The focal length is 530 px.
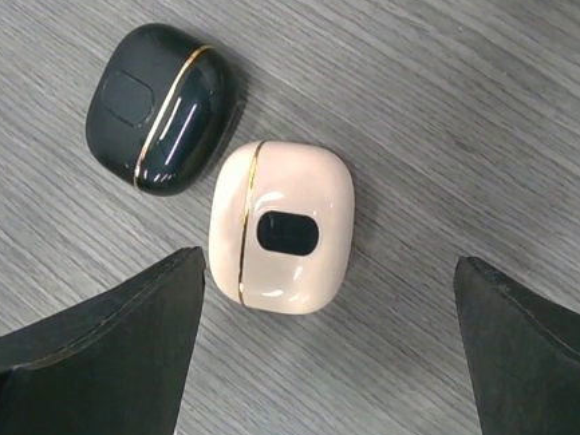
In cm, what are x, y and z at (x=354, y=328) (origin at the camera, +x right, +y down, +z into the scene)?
(2.2, 3.7, 17.4)

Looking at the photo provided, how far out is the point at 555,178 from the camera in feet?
0.497

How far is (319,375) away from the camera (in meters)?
0.179

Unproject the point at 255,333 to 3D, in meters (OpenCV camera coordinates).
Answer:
(-0.012, 0.041, 0.186)

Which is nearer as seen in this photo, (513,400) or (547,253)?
(513,400)

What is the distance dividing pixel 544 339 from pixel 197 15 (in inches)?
6.07

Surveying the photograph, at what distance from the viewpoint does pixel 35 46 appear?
0.674 feet

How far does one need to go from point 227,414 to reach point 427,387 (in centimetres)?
7.3

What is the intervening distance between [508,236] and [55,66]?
0.174 meters

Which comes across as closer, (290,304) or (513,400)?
(513,400)

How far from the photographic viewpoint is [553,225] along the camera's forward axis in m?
0.152

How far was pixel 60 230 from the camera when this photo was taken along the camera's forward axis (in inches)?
8.18

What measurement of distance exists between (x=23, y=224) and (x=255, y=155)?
11.0 centimetres

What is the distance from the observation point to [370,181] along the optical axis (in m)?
0.169

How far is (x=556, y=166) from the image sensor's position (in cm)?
15.1

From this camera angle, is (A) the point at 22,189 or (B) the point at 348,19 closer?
(B) the point at 348,19

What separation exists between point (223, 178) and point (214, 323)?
57mm

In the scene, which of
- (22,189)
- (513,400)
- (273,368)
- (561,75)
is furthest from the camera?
(22,189)

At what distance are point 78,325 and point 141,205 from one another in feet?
0.347

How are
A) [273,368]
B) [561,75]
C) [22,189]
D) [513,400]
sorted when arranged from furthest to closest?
[22,189]
[273,368]
[561,75]
[513,400]

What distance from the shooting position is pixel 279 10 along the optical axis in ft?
0.573

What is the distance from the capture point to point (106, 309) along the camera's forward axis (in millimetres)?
103

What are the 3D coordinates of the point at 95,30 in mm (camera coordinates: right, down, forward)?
(-71, -69, 197)
